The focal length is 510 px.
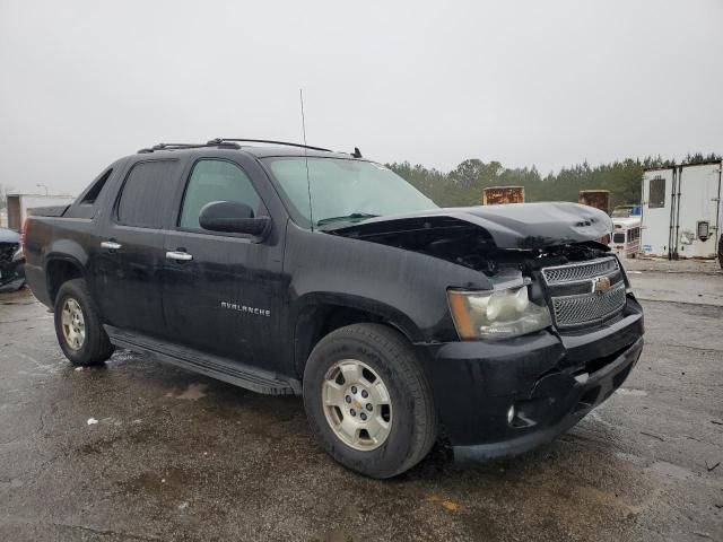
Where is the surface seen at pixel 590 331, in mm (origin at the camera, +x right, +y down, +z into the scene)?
(1139, 301, 2562)

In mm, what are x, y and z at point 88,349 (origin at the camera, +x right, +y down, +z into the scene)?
(-2331, 671, 4398)

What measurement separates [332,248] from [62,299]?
317cm

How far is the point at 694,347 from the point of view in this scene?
4996 millimetres

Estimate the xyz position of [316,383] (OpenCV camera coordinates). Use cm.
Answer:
(-24, 60, 273)

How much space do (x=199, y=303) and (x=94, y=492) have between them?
47.6 inches

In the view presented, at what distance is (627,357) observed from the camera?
273cm

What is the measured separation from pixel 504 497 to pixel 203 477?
1520 millimetres

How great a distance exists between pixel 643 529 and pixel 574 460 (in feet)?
2.02

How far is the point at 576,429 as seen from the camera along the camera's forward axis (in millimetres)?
3184

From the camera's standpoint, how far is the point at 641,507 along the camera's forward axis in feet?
7.69

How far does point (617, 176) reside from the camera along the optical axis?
186 ft

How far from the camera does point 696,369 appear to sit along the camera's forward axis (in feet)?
14.1

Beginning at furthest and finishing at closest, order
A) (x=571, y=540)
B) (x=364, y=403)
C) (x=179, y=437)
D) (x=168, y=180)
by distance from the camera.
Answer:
(x=168, y=180) > (x=179, y=437) > (x=364, y=403) > (x=571, y=540)

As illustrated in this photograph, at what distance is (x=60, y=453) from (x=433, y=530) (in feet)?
7.15

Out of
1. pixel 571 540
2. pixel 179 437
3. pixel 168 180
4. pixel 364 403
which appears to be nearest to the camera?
pixel 571 540

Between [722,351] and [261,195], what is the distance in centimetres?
449

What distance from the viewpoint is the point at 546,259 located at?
8.43 ft

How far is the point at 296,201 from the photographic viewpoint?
10.0 ft

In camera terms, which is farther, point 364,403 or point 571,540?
point 364,403

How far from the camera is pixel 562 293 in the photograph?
2502mm

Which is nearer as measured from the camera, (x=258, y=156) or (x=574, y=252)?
(x=574, y=252)

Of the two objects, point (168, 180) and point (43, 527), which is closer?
point (43, 527)
